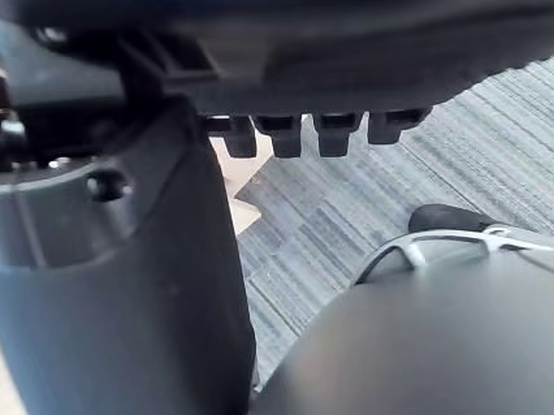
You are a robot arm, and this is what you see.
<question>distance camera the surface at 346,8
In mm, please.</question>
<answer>approximately 47 mm</answer>
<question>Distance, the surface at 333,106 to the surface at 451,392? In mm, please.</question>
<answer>approximately 79 mm</answer>
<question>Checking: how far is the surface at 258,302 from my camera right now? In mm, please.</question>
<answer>approximately 618 mm</answer>
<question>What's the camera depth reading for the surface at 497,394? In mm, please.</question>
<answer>approximately 94 mm</answer>
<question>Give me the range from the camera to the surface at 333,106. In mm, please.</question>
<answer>approximately 70 mm</answer>
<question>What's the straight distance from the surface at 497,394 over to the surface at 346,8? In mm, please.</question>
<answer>approximately 96 mm</answer>
